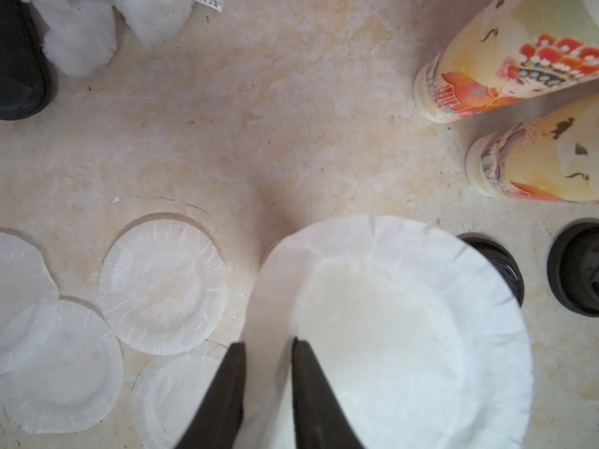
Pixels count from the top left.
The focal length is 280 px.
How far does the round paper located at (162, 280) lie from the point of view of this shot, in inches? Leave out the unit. 10
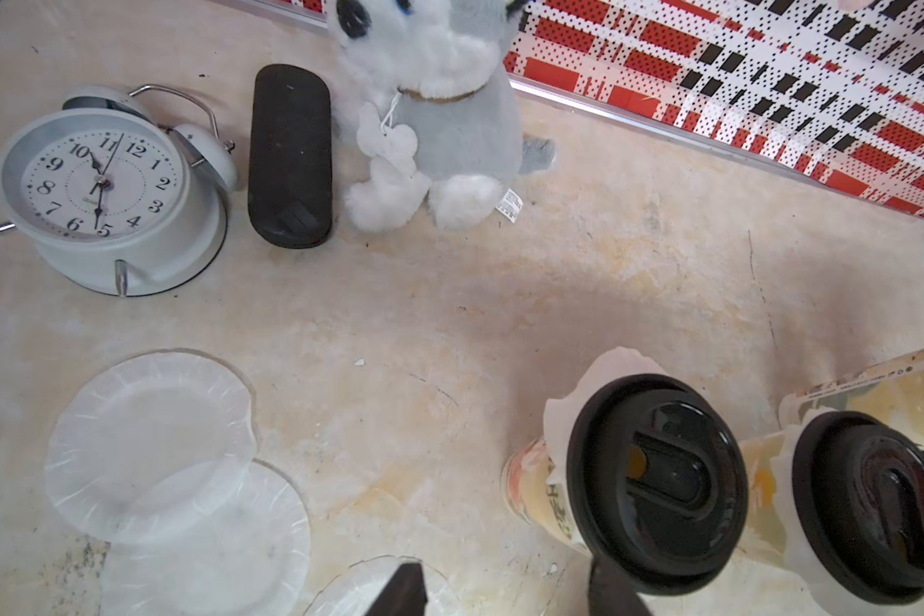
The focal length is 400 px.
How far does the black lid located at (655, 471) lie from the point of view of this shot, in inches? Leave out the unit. 7
